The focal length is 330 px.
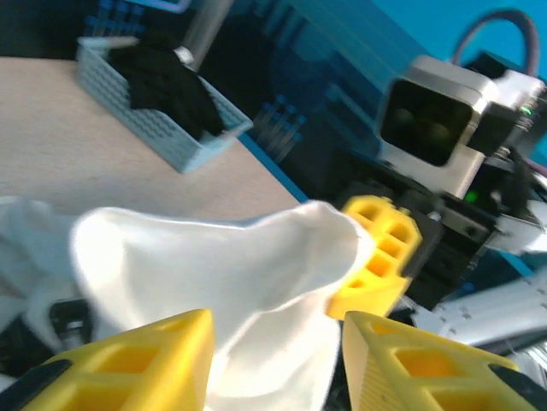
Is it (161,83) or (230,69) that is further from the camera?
(230,69)

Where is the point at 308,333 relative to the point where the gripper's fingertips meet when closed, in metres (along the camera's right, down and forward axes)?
(0.015, 0.025, 0.061)

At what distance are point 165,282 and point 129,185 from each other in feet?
1.445

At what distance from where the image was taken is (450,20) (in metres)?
0.601

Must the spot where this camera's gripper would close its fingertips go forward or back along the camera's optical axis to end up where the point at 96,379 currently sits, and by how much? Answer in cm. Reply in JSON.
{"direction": "back", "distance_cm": 3.4}

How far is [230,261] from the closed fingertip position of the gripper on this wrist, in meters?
0.053

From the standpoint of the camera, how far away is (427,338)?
72 mm

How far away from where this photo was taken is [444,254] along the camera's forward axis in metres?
0.192

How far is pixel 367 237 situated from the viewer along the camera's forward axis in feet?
0.462

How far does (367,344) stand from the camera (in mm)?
72

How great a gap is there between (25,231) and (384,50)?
0.683m

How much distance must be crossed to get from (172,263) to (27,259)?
13.45 inches

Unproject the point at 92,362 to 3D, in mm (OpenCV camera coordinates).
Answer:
(-35, 31, 64)

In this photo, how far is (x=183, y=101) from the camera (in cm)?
64.5

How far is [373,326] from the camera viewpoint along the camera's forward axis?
3.11 inches

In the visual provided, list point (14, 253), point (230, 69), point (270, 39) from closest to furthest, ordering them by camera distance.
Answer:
point (14, 253)
point (270, 39)
point (230, 69)

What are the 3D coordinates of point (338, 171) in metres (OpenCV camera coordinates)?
(0.040, -0.021, 0.207)

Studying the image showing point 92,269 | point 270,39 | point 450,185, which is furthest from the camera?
point 270,39

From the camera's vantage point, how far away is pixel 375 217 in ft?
0.563

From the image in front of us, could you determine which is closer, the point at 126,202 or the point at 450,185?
the point at 450,185

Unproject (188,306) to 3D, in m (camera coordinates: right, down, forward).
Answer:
(-0.037, 0.044, 0.143)

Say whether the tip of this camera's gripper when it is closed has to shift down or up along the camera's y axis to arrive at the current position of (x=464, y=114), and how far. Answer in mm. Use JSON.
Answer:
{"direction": "up", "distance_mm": 74}

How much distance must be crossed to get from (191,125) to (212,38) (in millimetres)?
293

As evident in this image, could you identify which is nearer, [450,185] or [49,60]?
[450,185]

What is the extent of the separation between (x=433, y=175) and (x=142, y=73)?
0.557 metres

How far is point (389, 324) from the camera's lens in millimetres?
80

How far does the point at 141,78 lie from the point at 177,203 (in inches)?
8.91
